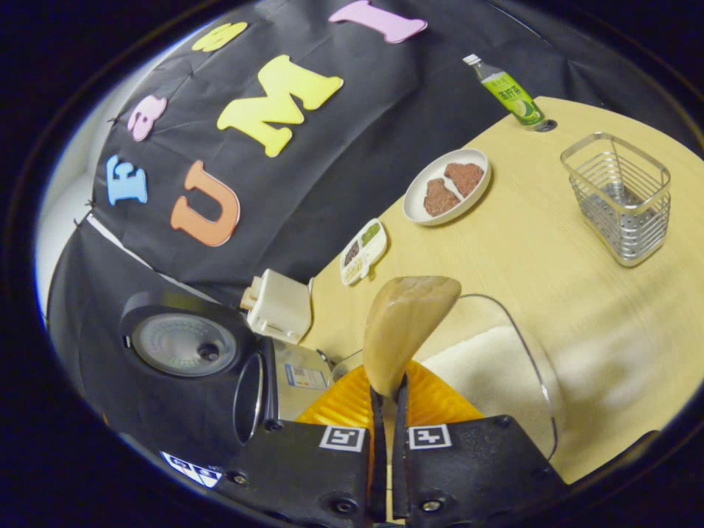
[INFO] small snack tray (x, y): (363, 251)
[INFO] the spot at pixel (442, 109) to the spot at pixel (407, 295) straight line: 663 mm
